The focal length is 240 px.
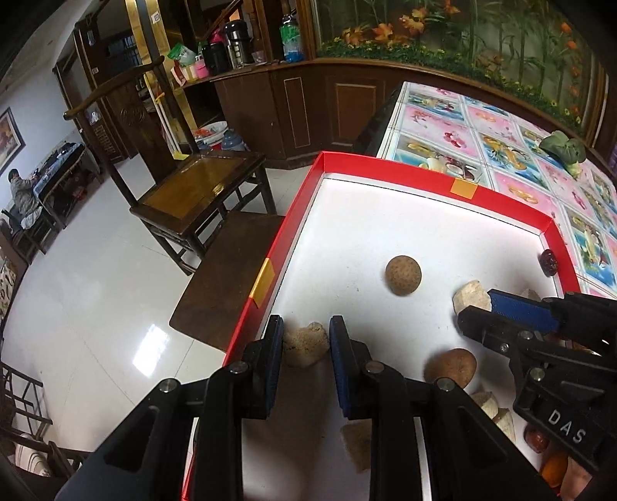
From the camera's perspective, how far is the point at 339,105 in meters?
1.145

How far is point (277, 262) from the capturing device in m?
0.136

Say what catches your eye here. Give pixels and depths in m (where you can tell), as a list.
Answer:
- fruit-print tablecloth (498,150)
- white tiled floor (96,293)
- dark wooden chair (181,185): 0.750 m
- green leafy vegetable (564,149)

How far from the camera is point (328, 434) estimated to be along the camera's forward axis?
93 millimetres

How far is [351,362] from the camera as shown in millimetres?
82

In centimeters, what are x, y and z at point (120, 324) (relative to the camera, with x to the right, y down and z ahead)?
(-101.7, 35.0, 97.1)

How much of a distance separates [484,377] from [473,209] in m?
0.151

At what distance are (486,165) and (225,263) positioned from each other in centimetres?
54.2

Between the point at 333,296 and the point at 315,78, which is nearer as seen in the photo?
the point at 333,296

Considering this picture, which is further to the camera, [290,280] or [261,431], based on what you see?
[290,280]

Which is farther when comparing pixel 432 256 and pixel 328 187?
pixel 328 187

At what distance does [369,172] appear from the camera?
19.3 centimetres

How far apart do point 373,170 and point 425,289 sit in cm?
11.1

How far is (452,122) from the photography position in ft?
1.038

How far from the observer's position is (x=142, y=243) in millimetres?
1300

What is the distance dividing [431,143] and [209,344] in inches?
20.06

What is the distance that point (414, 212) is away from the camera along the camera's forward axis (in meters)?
0.179

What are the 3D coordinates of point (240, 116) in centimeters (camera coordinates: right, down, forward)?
(-41.9, -91.5, 126.7)
